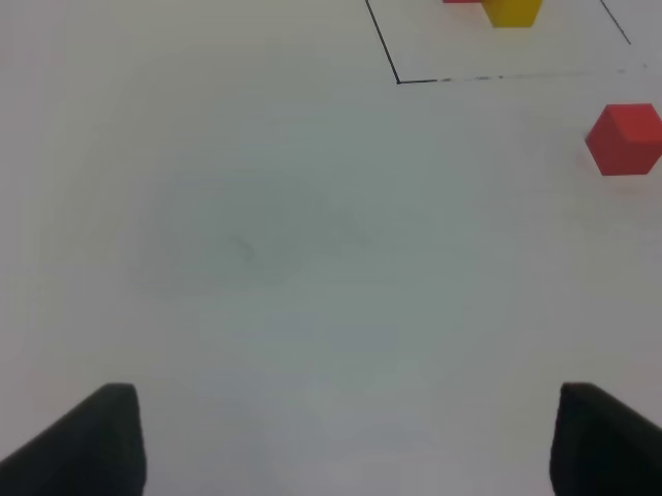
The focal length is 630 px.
How far away does the point at [546, 136] sit from the point where this was shot? Tell me briefly.
Depth: 0.508 m.
camera to the point at [89, 132] distance pls
Tell me briefly.
0.468 m, roughly.
distance camera the point at [334, 439]
Tell me briefly.
About 0.353 m from the camera.
Work out how far the point at [507, 445] is from the point at [191, 479]. Tell me briefly.
Straight line: 0.175 m.
The point at [106, 191] closer than 0.3 m to the lens?
No.
Guess how far the point at [191, 479] is from the lens. Tell me briefly.
Estimated at 0.333 m.
I want to know how far the point at [199, 37] is from the camera. Tell me briefly.
Looks like 0.541 m.
please estimate depth for the point at [507, 445]
Tell me briefly.
0.359 m.
